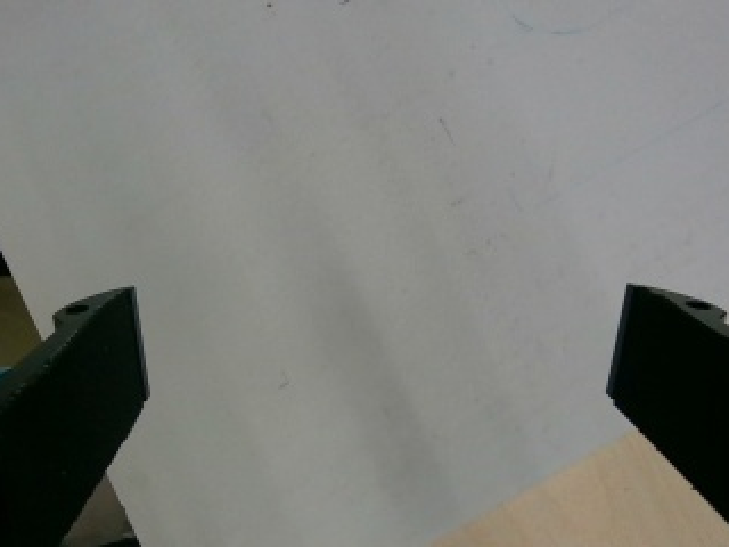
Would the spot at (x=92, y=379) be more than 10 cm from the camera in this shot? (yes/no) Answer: No
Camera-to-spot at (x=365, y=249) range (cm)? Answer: About 25.8 cm
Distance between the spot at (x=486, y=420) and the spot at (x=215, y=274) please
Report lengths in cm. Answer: About 15.7 cm
